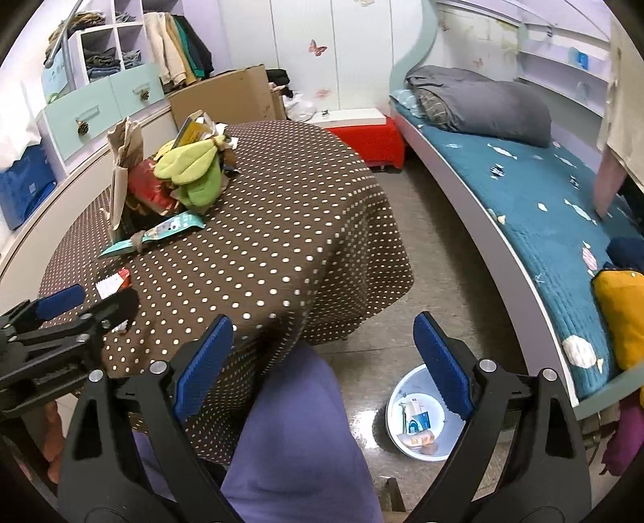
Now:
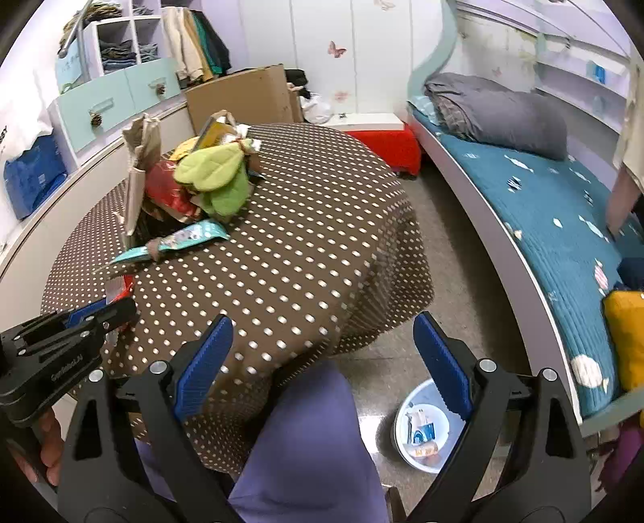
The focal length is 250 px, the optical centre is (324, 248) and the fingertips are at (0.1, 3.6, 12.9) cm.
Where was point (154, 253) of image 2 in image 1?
[138, 244]
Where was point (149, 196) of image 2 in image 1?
[132, 192]
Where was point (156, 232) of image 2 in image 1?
[140, 226]
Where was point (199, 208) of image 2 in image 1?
[177, 201]
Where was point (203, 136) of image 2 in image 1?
[181, 135]
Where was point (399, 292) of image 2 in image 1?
[377, 277]
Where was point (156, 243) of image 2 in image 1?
[139, 236]
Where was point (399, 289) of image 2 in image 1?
[377, 274]
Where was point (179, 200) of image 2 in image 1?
[159, 195]
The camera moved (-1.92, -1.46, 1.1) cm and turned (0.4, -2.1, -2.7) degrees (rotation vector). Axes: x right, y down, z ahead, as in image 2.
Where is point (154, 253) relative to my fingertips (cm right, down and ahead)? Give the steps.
In image 1: (138, 244)
Lens distortion: too large to triangulate
Estimated depth ≈ 18.8 cm
Right of the camera ≈ -15.4 cm
Down from the camera ≈ 0.5 cm
Offset = (right, down, depth) - fingertips = (-15.4, 0.5, 18.8) - (0.1, 3.6, 12.9) = (-15.5, -3.1, 5.9) cm
Would the fingertips close on that exact spot? no
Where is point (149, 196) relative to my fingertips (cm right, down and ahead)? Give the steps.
In image 1: (132, 192)
Lens distortion: too large to triangulate
Estimated depth ≈ 18.1 cm
Right of the camera ≈ -15.8 cm
Down from the camera ≈ -4.7 cm
Offset = (right, down, depth) - fingertips = (-15.8, -4.7, 18.1) - (0.1, 3.6, 12.9) = (-15.9, -8.3, 5.2) cm
Would the fingertips close on that exact spot? no
